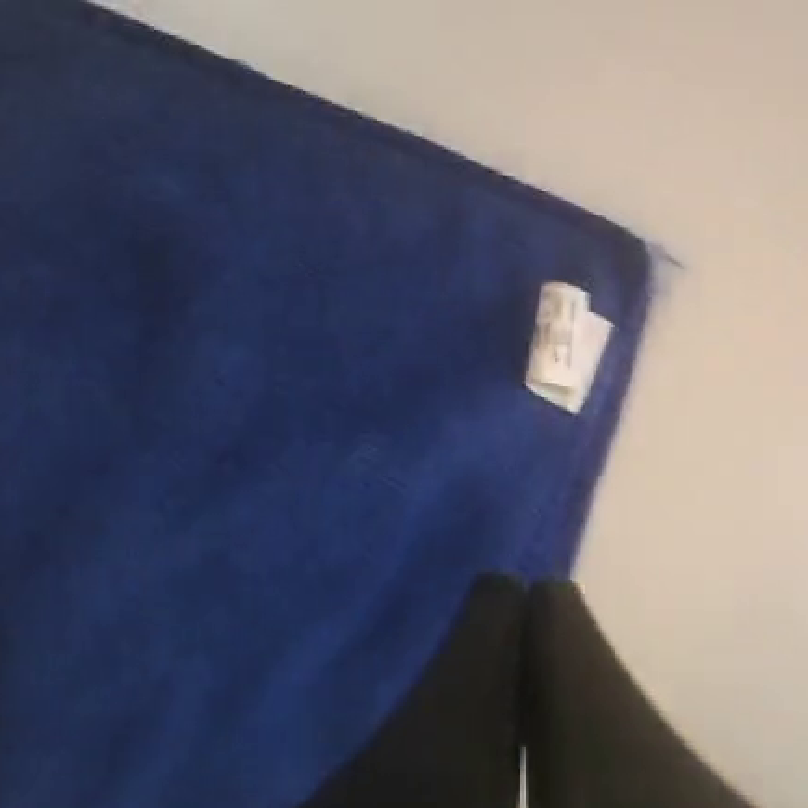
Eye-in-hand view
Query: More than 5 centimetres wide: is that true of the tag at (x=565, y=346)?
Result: nope
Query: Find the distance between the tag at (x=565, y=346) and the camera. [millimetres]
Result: The depth is 229 millimetres.
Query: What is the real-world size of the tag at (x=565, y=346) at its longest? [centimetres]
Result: That's around 3.0 centimetres.
